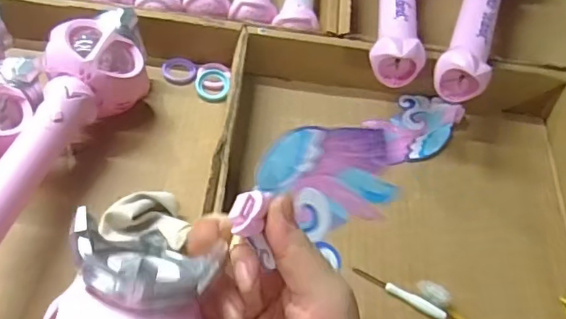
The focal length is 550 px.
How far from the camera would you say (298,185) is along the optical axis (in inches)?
11.77

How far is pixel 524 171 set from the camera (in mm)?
587

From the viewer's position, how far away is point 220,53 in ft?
1.976

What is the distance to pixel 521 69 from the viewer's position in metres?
0.617

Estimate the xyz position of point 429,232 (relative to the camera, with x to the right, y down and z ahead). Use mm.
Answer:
(132, 69, 533)

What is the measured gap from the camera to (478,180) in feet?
1.886

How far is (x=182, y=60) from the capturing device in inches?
24.15

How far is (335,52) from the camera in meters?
0.604

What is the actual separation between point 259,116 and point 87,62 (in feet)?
0.626

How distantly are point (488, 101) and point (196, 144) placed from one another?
12.49 inches

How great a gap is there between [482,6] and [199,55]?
29.9cm

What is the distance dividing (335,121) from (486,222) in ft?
0.587

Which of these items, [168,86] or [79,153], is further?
[168,86]

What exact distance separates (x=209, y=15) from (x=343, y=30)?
14.8 centimetres

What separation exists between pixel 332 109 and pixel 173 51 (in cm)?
18.7

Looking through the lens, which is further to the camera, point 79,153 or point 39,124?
point 79,153

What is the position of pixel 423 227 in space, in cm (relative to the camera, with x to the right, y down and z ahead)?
(12.8, 6.4, 53.5)

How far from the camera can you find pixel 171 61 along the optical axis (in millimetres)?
612

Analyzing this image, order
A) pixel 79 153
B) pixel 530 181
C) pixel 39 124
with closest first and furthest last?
pixel 39 124, pixel 79 153, pixel 530 181

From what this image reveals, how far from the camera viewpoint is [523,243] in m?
0.531

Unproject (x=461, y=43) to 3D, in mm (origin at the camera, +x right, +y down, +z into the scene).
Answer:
(169, -112, 571)

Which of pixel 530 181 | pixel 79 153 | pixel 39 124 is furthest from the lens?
pixel 530 181
